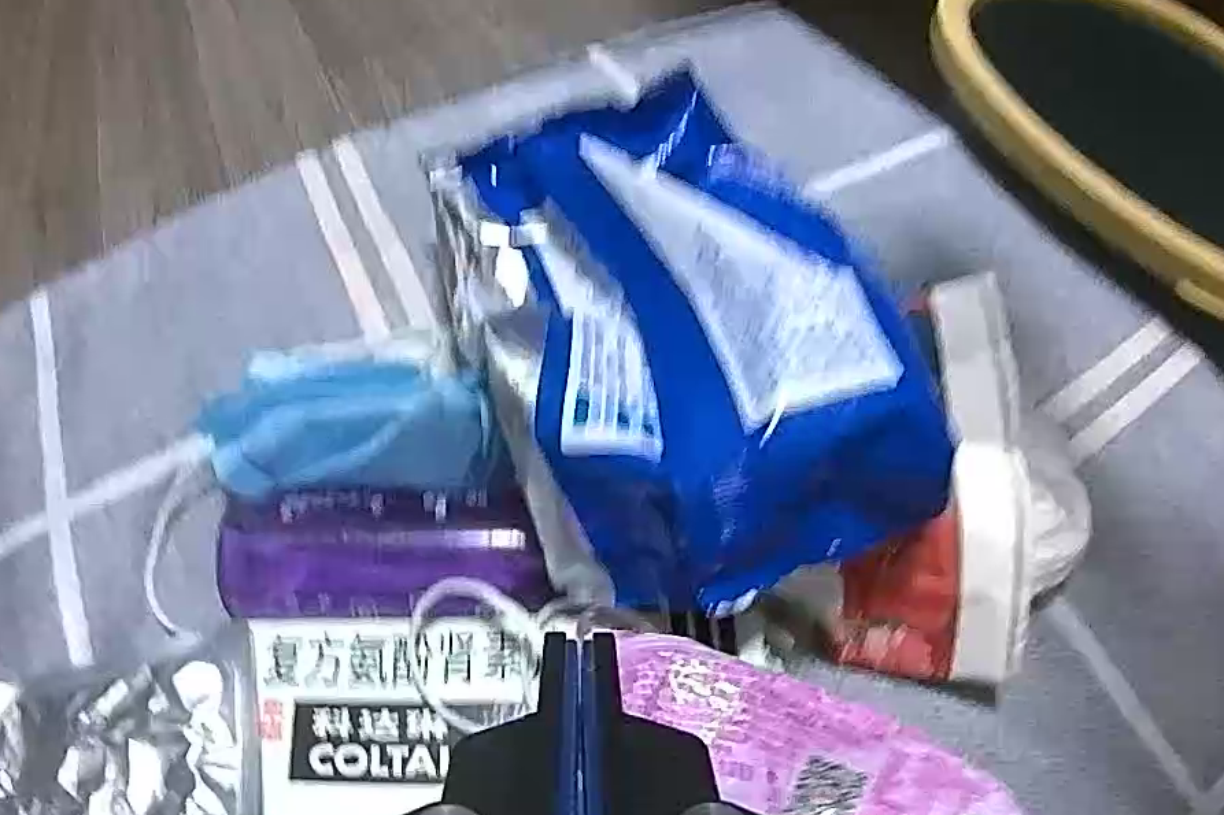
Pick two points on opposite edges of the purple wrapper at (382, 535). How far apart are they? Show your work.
Actual size ≈ 3.0 cm
Opposite edges: (382, 489), (384, 615)
Size in pixels = √((384 − 382)² + (615 − 489)²) = 126 px
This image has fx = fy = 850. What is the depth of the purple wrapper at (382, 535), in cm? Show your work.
Depth = focal length × actual size / size in pixels = 850 × 3.0 / 126 = 20.2 cm
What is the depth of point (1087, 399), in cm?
24.4
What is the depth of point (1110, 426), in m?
0.239
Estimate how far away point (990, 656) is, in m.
0.186
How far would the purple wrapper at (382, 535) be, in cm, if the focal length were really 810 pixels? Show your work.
Depth = focal length × actual size / size in pixels = 810 × 3.0 / 126 = 19.3 cm
